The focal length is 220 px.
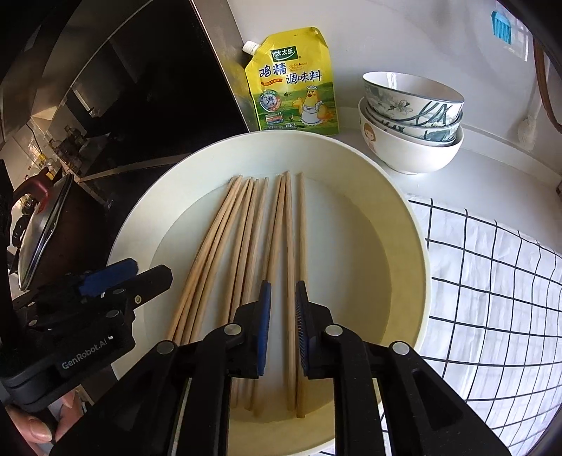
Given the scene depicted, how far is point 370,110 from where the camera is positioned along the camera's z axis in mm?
190

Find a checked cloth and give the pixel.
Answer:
(492, 281)

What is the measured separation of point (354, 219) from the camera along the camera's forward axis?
7.85 inches

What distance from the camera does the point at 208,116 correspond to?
269 mm

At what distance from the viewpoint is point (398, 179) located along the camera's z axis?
0.242 meters

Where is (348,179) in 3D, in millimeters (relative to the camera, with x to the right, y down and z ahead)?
(63, -57, 193)

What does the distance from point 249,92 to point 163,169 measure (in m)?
0.236

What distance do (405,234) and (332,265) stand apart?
0.232 feet

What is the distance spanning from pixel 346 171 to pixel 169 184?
0.197 metres

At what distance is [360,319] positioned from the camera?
0.158m

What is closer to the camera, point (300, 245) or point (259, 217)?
point (300, 245)

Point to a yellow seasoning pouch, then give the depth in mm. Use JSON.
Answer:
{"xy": [295, 84], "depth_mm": 252}

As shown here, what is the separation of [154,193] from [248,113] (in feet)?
0.586

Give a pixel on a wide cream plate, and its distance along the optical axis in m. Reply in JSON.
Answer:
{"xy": [404, 218], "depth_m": 0.136}

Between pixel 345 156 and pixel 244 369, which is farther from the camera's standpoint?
pixel 345 156

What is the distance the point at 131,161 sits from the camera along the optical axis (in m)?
0.407

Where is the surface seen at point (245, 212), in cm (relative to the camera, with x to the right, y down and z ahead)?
(-3.9, -2.9, 22.8)

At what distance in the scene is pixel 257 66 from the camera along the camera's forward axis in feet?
0.778

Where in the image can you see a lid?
[42, 232]

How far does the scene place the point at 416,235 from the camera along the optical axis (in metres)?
0.123

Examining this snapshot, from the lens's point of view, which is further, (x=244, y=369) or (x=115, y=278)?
(x=115, y=278)
